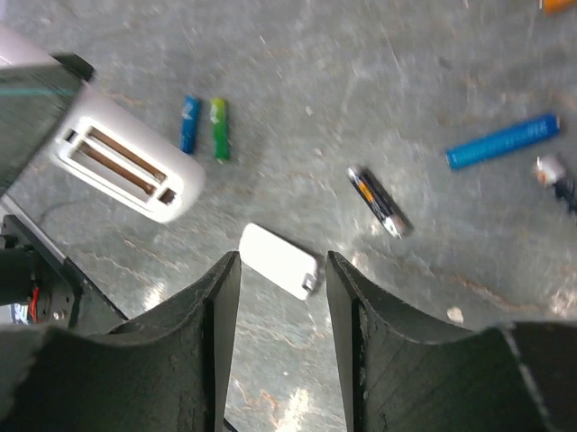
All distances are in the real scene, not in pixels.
The spot at (406, 157) from the spot at (99, 152), distance?
15.7 cm.
Less than 40 cm from the camera: is that where the spot at (99, 152) is? Answer yes or no.
Yes.
For this image, is the spot at (406, 157) less than 30 cm away from the camera? Answer yes or no.
Yes.
What is the direct line distance between the spot at (487, 260) and the spot at (266, 85)?
16.3 cm.
